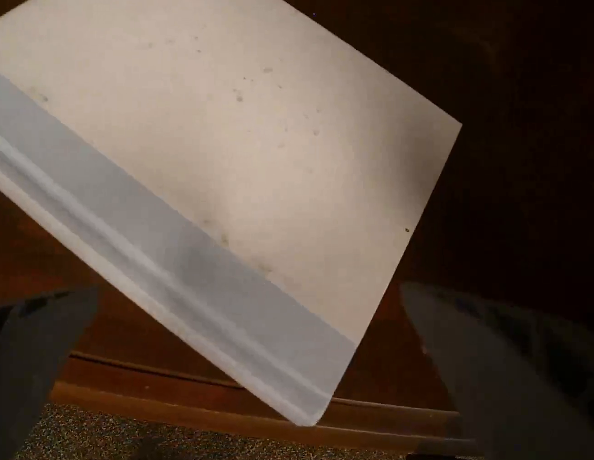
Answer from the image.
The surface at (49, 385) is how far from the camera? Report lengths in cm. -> About 9 cm
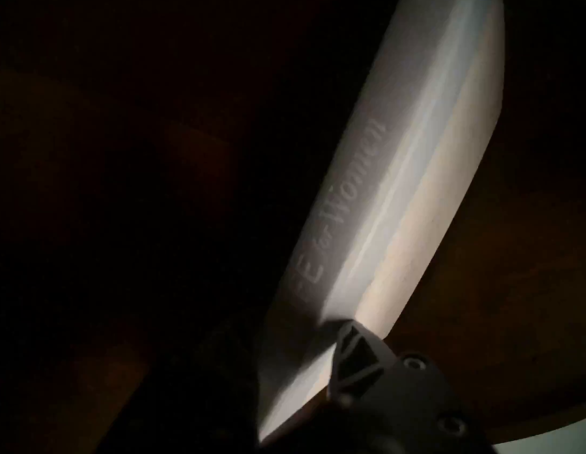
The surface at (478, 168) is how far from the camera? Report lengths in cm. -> About 24 cm
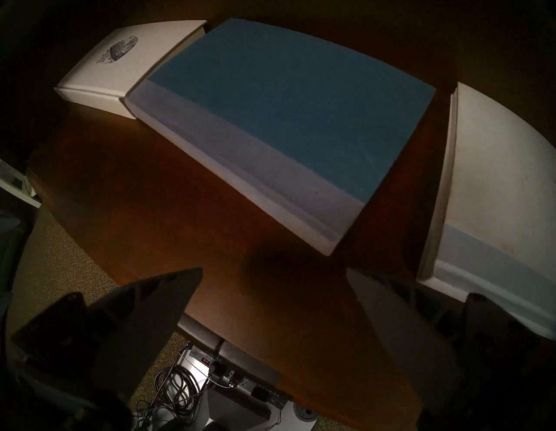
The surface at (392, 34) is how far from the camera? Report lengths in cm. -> About 16 cm
